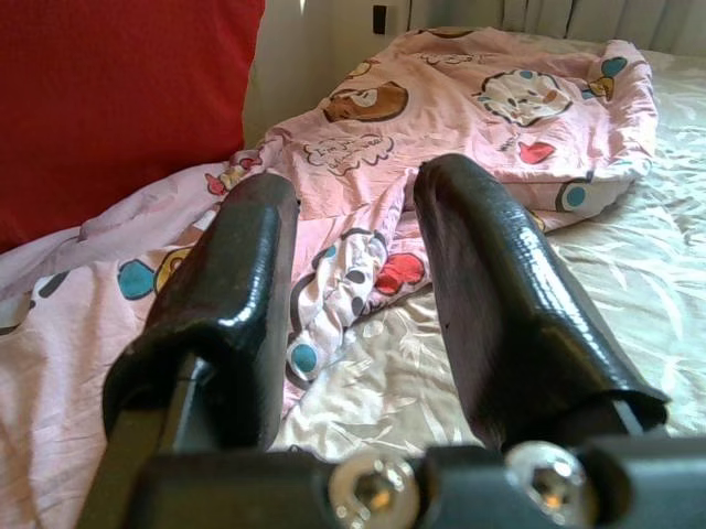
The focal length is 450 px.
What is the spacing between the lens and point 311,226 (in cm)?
58.1

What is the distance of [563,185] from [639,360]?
26.2 centimetres

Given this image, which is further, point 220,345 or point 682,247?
point 682,247

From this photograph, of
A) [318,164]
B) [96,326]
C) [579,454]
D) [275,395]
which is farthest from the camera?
[318,164]

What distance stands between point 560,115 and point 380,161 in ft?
1.261

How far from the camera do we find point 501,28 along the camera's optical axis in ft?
4.102

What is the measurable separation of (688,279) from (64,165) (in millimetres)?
798

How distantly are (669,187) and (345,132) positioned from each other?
55.5 cm

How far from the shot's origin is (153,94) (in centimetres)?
55.9

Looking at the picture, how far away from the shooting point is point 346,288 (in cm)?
49.5

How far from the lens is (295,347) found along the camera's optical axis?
1.484ft

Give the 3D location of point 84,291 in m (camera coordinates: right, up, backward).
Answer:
(-0.263, -0.031, -0.436)

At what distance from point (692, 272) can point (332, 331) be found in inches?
19.46

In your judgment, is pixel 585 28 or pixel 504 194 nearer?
pixel 504 194

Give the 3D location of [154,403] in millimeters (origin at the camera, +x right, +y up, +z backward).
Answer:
(-30, -22, -68)

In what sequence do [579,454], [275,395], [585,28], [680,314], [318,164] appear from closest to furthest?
[579,454]
[275,395]
[680,314]
[318,164]
[585,28]

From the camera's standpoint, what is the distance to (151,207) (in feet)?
1.925

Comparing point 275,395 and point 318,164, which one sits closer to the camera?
point 275,395

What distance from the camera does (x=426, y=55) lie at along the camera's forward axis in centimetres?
105.0

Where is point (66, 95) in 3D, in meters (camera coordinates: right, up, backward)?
(-0.301, 0.176, -0.467)

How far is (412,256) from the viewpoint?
0.558m

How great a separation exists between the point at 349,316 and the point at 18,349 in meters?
0.309

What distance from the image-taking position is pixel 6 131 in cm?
44.3
